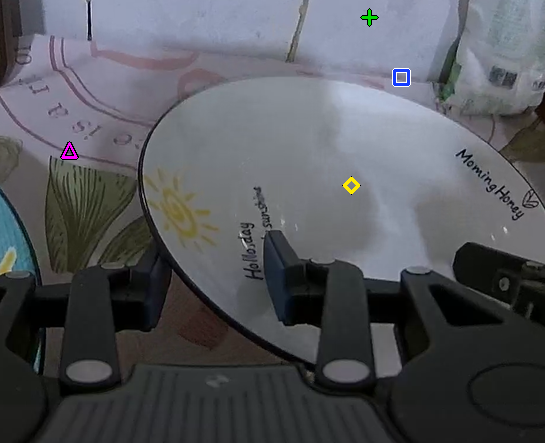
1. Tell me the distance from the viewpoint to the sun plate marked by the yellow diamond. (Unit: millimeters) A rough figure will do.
211
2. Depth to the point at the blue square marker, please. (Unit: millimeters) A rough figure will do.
341
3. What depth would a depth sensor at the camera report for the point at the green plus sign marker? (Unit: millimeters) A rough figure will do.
295
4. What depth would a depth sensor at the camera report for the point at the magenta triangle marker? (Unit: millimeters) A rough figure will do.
212
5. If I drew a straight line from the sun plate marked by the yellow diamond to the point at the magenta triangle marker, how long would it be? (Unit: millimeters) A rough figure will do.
146
